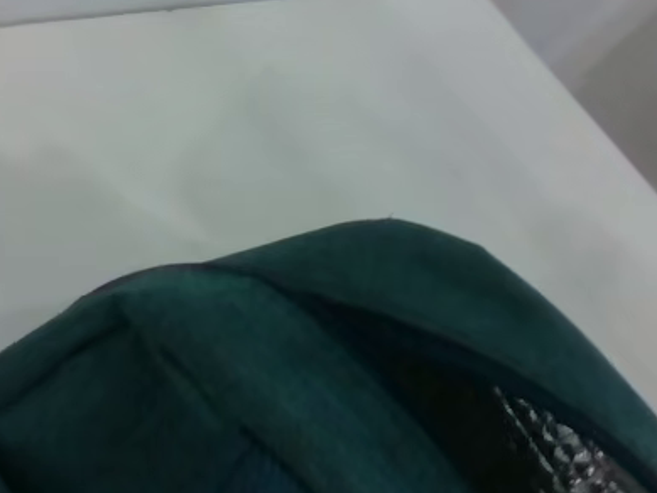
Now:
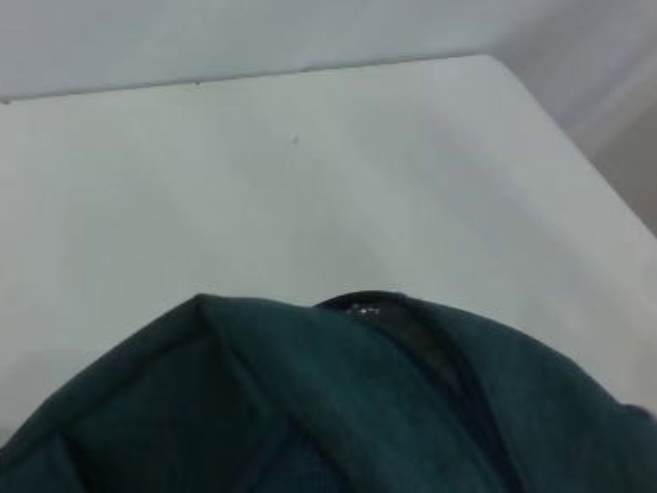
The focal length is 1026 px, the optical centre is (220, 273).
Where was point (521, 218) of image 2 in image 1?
[495, 144]
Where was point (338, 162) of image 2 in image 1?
[311, 91]
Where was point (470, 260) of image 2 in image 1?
[444, 187]
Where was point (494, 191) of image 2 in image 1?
[468, 117]
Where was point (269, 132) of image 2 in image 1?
[241, 61]
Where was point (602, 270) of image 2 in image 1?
[576, 195]
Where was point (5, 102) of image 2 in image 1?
out of view
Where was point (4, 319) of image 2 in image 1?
out of view
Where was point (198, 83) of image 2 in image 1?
[167, 12]
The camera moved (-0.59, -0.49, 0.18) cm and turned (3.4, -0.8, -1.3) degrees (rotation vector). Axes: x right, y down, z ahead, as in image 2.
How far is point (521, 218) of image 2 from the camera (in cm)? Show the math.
Same point in image 1: (495, 144)
Lens distortion: small
Corrected for the turn = (495, 144) rotated by (-3.4, 0.8, 1.3) degrees = (511, 211)
Shift in x = 511 - 521 = -10 px
Pixels from centre = 511 - 220 = 291 px
Depth = (focal length * move right - pixels from centre * move ahead) / shift = (1026 * (-0.59) - 291 * 0.18) / (-10) = (-605.34 - 52.38) / (-10) = -657.72 / (-10) = 65.8 cm
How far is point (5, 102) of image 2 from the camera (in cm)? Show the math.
Same point in image 1: out of view, so can't triangulate
Depth: about 45.8 cm
